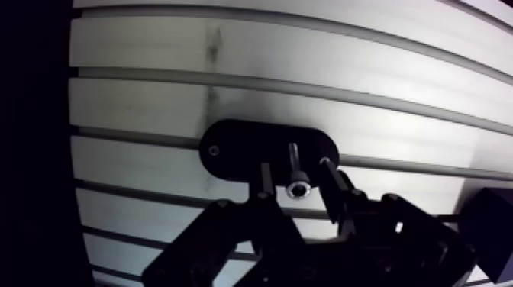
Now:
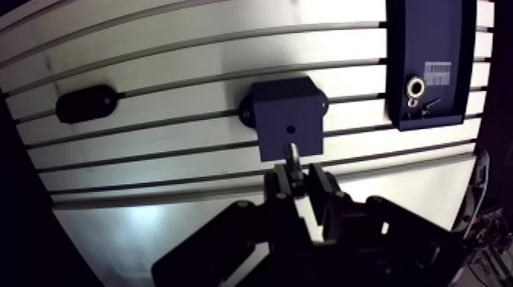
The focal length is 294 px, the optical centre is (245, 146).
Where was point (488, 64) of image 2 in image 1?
out of view
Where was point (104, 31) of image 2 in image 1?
[358, 42]
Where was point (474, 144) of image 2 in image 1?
out of view
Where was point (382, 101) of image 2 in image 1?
out of view
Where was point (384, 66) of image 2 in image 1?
out of view
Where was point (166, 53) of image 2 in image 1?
[430, 119]
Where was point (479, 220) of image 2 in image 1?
out of view
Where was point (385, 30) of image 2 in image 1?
out of view
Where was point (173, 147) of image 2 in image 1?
hidden
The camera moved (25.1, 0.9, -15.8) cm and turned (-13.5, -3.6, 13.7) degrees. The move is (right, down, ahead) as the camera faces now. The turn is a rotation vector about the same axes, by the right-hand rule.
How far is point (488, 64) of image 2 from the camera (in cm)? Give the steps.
Same point in image 1: out of view, so can't triangulate
Estimated depth ≈ 34.0 cm
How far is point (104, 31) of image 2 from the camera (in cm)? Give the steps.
Same point in image 1: (358, 42)
Lens distortion: too large to triangulate
Estimated depth ≈ 32.4 cm
